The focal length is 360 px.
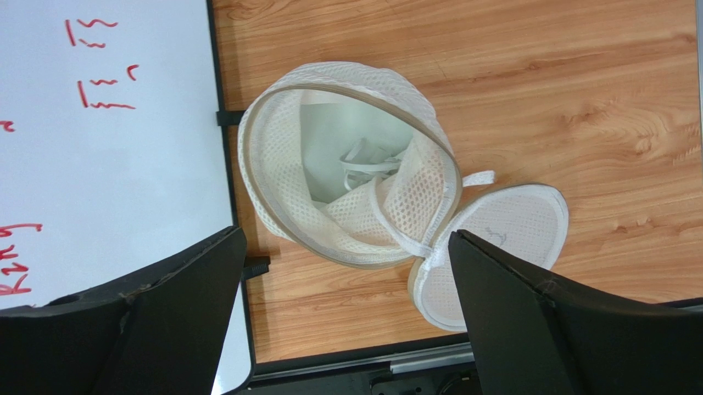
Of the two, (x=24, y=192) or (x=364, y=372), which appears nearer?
(x=24, y=192)

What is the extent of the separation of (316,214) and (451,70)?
0.615 ft

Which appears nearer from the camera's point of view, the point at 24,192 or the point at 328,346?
the point at 24,192

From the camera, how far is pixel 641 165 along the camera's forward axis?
0.340 metres

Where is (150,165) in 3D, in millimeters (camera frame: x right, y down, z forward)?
(-164, -25, 295)

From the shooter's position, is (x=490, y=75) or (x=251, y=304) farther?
(x=251, y=304)

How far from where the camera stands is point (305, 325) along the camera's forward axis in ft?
1.246

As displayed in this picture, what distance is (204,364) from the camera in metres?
0.109

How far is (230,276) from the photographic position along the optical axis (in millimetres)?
132

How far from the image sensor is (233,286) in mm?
135

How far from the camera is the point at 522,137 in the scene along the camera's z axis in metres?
0.341

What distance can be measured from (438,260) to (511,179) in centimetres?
12.7

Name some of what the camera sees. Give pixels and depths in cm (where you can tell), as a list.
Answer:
- laundry bag (347, 180): 34.2 cm
- round lid (503, 238)

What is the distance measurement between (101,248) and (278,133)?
0.169 meters

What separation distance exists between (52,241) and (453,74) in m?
0.363

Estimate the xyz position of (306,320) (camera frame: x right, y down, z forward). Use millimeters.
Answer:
(-43, 133, 379)

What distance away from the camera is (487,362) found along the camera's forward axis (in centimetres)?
10.8

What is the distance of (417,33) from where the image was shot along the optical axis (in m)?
0.331
